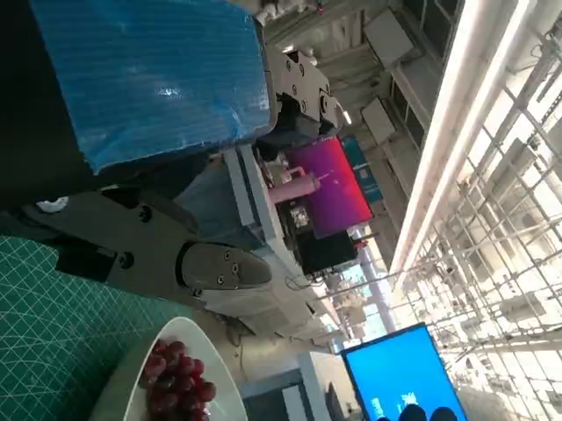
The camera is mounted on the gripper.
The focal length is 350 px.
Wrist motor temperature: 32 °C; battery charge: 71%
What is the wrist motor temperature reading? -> The wrist motor temperature is 32 °C.
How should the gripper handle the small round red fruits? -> Gently, to avoid crushing them.
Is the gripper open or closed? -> It is open.
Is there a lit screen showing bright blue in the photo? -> Yes, there is.
How much is the distance from the point at (262, 319) to the point at (95, 346) (metres)? -> 3.42 meters
What distance is there between the spot seen at (225, 395) and the point at (229, 337) (metres)? -> 2.80 meters
For the log: distance between the point at (504, 143) and the point at (306, 402) (metres)? -> 3.33 meters
